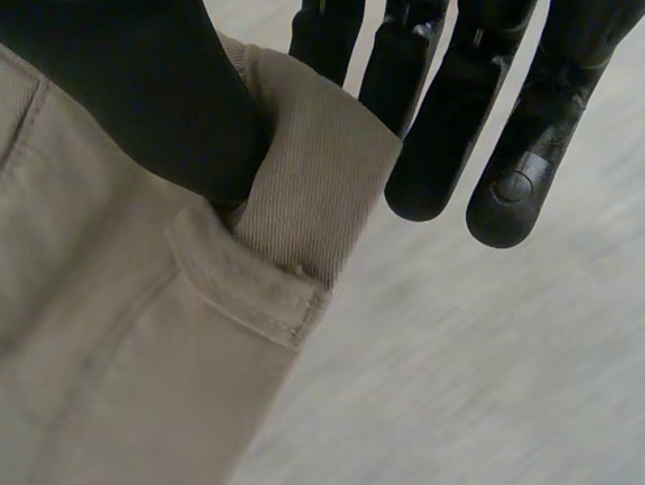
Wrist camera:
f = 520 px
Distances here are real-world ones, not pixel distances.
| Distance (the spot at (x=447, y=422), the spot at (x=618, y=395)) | 14.8cm |
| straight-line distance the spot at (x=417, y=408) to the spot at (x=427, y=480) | 5.9cm |
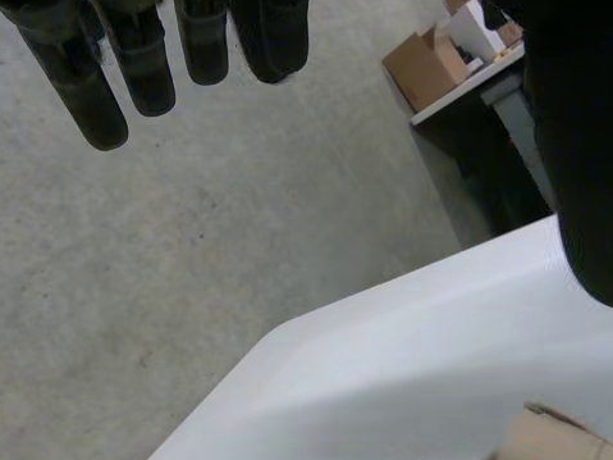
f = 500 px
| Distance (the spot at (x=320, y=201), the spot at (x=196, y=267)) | 40.5cm |
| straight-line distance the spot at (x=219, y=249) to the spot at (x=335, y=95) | 67.7cm |
